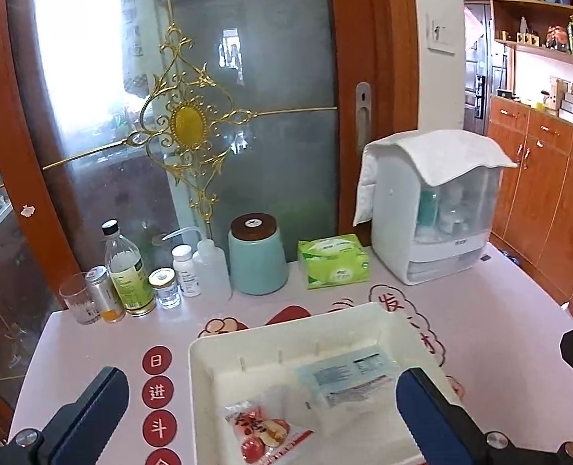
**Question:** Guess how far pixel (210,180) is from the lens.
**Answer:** 60.4 cm

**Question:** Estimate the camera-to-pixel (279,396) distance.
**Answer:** 36.8 cm

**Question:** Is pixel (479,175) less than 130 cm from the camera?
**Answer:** Yes

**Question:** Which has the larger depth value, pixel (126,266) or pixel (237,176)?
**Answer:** Pixel (237,176)

